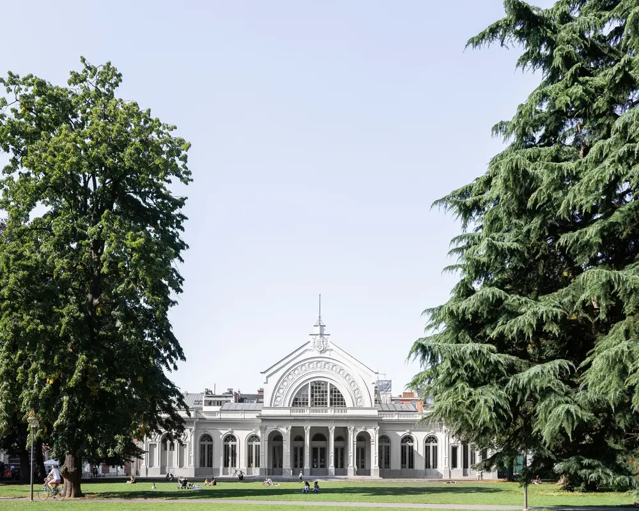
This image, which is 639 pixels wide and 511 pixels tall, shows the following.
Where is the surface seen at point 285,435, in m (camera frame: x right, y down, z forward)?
(-2.52, 13.50, 56.75)

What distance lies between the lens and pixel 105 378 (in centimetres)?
2606

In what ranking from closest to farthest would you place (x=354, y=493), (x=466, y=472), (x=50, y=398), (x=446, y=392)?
(x=446, y=392) < (x=50, y=398) < (x=354, y=493) < (x=466, y=472)

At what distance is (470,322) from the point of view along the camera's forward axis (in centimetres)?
1445

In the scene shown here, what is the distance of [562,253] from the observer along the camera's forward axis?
14.7 meters

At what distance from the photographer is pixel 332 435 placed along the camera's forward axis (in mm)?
56062

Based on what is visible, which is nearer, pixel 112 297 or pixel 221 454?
pixel 112 297

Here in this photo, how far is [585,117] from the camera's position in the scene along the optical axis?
14.2 metres

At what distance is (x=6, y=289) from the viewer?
2506 cm

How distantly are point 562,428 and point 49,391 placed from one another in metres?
17.9

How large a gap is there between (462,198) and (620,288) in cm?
465

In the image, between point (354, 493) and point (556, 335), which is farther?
point (354, 493)

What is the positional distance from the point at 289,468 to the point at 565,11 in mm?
47056

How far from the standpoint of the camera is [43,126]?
1110 inches

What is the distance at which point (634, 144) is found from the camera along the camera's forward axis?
12078 mm

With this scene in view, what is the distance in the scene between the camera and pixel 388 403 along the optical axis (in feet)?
210

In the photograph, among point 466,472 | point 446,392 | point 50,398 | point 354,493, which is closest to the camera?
point 446,392

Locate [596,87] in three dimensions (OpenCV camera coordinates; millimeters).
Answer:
(5013, -3036, 13688)

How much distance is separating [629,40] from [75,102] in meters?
21.3

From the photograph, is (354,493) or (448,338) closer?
(448,338)

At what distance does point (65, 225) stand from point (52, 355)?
4.52 m

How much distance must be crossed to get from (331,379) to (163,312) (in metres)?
30.9

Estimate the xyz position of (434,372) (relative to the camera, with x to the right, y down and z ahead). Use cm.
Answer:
(210, 214, 1383)
